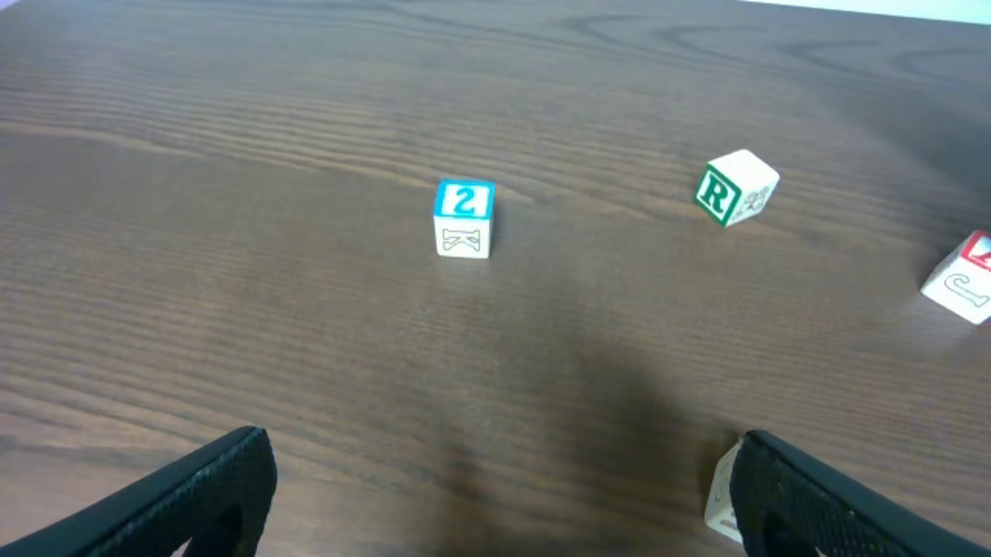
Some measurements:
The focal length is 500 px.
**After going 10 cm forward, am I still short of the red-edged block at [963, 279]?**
yes

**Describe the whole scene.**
A dark wooden surface with visible grain has a few small white cubes marked with letters and numbers scattered over it. Two black gripper fingers reach in from the bottom corners, and the right one partly hides one of the cubes.

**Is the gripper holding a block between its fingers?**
No, nothing is held

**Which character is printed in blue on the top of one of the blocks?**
The number 2

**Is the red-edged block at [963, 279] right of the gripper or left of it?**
right

